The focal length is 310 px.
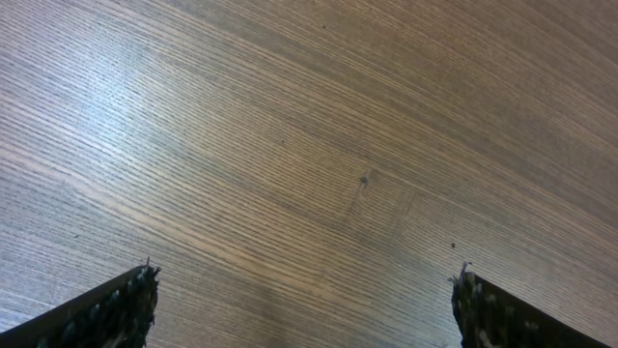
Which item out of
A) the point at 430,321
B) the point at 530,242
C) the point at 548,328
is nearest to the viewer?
the point at 548,328

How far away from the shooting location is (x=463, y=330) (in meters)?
0.090

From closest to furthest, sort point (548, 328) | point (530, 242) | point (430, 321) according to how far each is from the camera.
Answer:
point (548, 328) → point (430, 321) → point (530, 242)

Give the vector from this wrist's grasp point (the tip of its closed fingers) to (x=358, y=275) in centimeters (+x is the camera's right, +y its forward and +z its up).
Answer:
(3.4, 11.8, -3.4)

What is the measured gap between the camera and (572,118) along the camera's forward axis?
263 mm

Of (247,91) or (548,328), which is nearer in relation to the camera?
(548,328)

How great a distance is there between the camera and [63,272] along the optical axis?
0.177 m

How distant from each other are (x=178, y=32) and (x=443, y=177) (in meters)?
0.210

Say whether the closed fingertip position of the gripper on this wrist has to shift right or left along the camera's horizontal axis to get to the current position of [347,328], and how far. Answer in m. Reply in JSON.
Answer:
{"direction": "right", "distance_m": 0.026}

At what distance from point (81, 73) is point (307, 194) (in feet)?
0.518

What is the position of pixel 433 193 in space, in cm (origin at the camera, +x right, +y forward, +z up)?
(9.0, 23.0, -1.4)

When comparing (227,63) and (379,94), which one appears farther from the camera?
(379,94)

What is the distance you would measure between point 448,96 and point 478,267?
0.131 metres

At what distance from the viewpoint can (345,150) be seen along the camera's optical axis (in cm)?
21.9

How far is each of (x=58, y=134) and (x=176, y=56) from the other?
8.3 cm

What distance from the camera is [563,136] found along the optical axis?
0.850 ft

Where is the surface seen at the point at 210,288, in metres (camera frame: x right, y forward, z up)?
(-0.061, 0.193, -0.070)

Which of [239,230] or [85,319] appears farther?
[239,230]

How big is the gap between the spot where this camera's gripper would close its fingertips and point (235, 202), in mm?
116

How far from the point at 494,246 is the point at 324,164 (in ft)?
0.478

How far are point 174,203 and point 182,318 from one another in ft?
0.229

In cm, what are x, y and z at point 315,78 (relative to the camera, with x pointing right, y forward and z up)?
(0.4, 21.9, 6.7)

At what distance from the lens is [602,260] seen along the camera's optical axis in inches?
10.08

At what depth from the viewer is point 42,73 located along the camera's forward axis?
18.4 centimetres

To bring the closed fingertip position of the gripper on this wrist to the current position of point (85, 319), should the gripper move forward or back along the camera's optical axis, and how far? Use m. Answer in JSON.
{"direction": "back", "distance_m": 0.030}

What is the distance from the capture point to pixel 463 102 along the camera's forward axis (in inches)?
9.52

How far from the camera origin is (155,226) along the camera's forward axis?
0.622 ft
